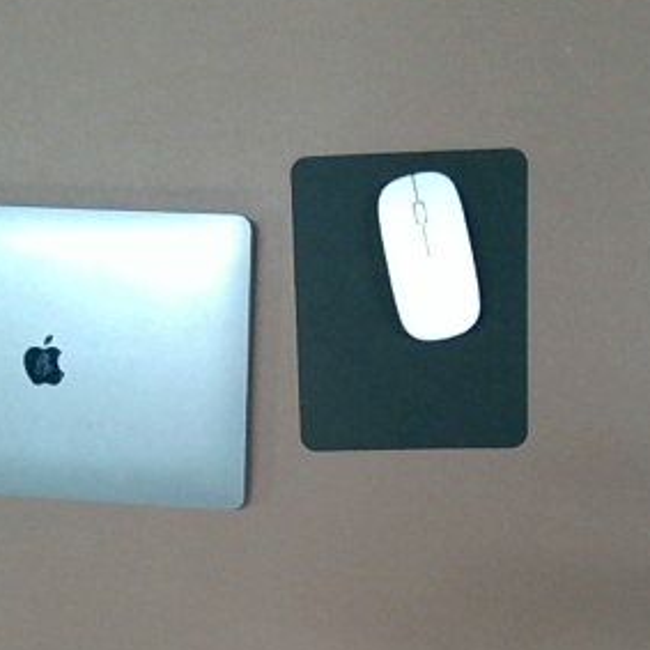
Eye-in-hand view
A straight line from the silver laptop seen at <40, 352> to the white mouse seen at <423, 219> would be 29.4 cm long.
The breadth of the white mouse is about 5.8 cm.
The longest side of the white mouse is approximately 11.2 cm.
